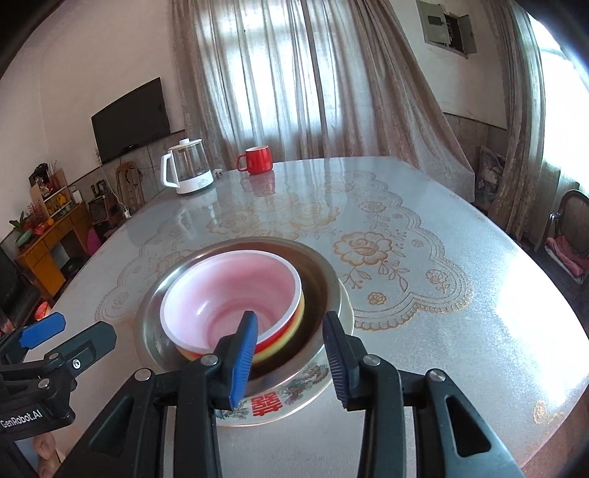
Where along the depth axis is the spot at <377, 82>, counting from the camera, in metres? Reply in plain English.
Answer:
The camera is separated from the spot at <377, 82> by 1.18 metres.
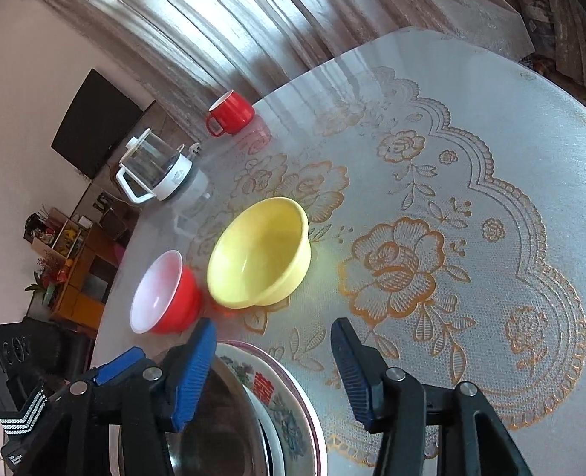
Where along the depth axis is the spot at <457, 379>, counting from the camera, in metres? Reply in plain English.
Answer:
The camera is separated from the spot at <457, 379> by 0.12 metres.
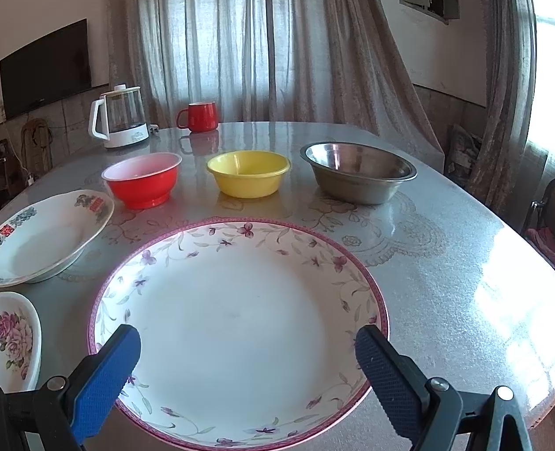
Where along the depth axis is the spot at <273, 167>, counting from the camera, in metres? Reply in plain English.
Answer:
The camera is separated from the spot at <273, 167> by 0.39 metres.
